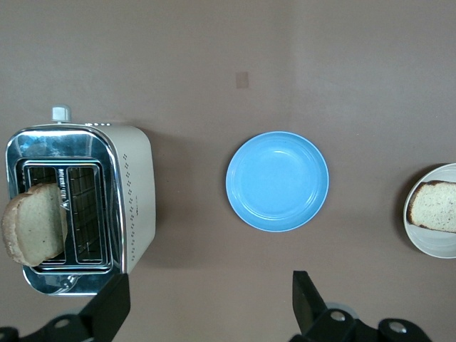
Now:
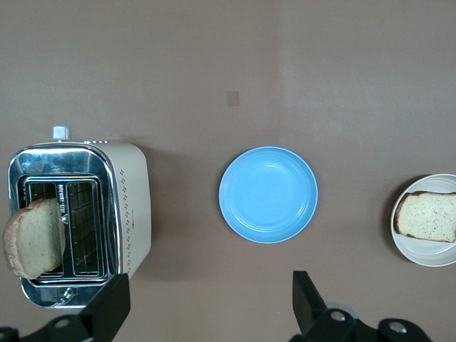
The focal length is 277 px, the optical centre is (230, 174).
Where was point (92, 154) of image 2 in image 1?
[93, 137]
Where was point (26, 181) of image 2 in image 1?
[24, 165]
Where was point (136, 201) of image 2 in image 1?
[140, 187]
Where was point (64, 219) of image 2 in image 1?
[65, 205]
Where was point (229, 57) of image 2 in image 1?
[238, 35]
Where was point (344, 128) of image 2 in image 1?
[359, 113]
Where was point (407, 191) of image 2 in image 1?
[422, 180]
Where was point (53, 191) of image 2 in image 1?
[53, 175]
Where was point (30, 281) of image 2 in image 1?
[32, 268]
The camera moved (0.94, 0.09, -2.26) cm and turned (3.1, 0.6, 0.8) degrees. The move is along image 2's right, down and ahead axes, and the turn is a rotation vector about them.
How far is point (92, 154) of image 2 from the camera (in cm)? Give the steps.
Same point in image 1: (93, 137)
Lens distortion: small
With the camera's turn undone = (93, 137) rotated by (-3.1, -0.6, -0.8) degrees = (90, 154)
Disparity in x = 90 − 92 = -2 px, too small to triangulate
Depth ≈ 38.0 cm
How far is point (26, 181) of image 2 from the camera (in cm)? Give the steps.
Same point in image 1: (24, 165)
Lens distortion: small
With the camera's turn undone = (24, 165) rotated by (-3.1, -0.6, -0.8) degrees = (19, 183)
Disparity in x = 19 − 26 = -7 px, too small to triangulate
Depth ≈ 38.5 cm
